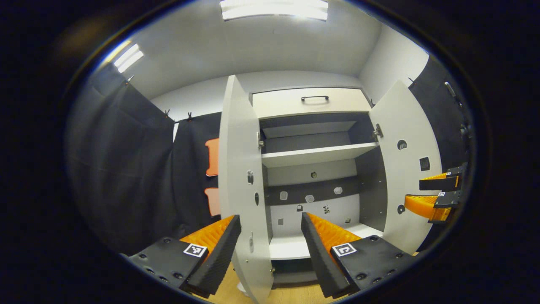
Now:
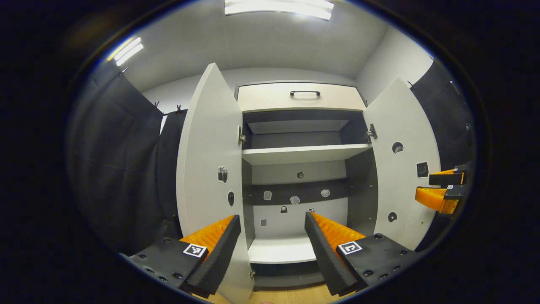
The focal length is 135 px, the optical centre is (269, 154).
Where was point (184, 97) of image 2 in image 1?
[193, 104]
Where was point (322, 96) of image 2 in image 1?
[331, 100]
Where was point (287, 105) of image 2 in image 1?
[299, 110]
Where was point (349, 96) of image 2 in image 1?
[355, 98]
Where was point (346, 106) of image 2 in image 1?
[353, 108]
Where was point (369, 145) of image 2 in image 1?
[376, 143]
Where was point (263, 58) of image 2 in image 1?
[267, 62]
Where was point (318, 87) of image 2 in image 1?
[326, 92]
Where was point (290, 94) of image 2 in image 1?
[301, 100]
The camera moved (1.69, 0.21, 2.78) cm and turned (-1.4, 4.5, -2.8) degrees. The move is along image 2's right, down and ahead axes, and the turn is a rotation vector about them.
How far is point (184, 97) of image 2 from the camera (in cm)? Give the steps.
In image 1: (193, 104)
Lens distortion: too large to triangulate
Depth ≈ 156.1 cm
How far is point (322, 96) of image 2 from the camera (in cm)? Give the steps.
In image 1: (331, 100)
Lens distortion: too large to triangulate
Depth ≈ 34.5 cm
